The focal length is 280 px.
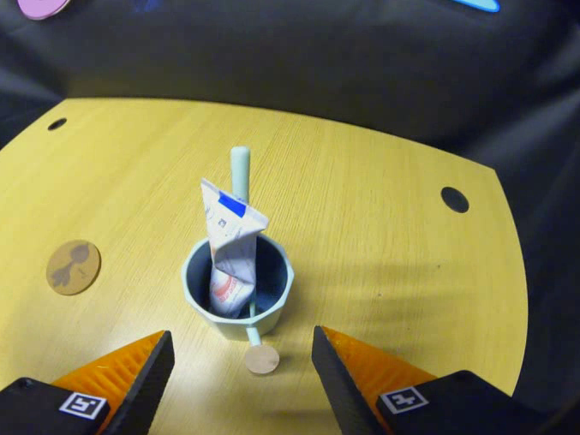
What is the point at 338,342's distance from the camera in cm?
12.5

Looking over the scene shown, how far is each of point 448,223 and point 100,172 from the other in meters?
0.546

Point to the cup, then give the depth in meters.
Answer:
[227, 327], 0.174 meters

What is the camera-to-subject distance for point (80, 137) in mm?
410

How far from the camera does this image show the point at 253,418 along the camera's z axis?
7.43 inches

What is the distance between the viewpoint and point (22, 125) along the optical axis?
1.440ft

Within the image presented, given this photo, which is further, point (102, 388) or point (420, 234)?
point (420, 234)

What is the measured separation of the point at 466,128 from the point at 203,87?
0.518 metres

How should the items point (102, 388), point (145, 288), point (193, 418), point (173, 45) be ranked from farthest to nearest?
point (173, 45), point (145, 288), point (193, 418), point (102, 388)

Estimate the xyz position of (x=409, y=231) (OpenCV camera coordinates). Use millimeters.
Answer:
(162, 21, 344)

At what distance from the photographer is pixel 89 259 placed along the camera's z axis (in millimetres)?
266

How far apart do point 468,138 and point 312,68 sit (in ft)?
1.119

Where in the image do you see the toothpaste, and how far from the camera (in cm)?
[233, 241], 14.9 cm

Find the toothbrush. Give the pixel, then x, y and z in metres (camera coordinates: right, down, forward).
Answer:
(240,163), at (-0.031, -0.039, 0.171)

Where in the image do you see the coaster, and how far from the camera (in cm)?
(74, 267), 25.5 cm

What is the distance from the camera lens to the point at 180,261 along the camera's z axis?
28.8cm

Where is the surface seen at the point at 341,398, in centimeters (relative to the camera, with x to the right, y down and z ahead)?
(2.5, 8.3, 8.8)

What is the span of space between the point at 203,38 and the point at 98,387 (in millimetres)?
519

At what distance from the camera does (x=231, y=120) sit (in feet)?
1.539

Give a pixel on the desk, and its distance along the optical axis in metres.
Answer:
(383, 262), 0.312 metres

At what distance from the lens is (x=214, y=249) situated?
15.8cm

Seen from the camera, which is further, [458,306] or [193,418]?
[458,306]
